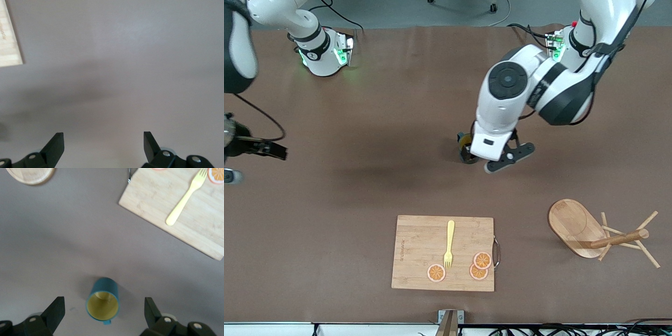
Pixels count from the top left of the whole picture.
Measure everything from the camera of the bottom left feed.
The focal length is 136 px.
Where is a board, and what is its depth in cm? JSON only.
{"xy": [181, 213], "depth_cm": 36.0}
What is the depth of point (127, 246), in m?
0.396
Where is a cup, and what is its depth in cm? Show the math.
Pixel: (102, 303)
Opposite edges: (96, 319), (113, 281)
Size in pixels = sqrt((113 - 96)^2 + (319 - 281)^2) = 42 px
True size ≈ 11.4 cm
Distance from the camera = focal length * true size / size in pixels = 136 * 11.4 / 42 = 36.9 cm
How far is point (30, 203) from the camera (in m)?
0.376
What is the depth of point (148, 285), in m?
0.417
